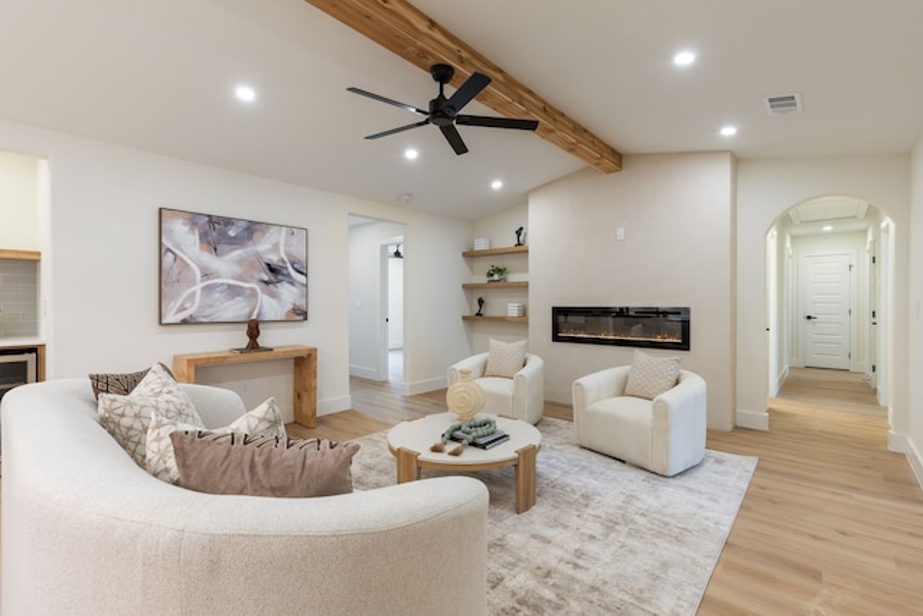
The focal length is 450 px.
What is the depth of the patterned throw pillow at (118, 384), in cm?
203.7
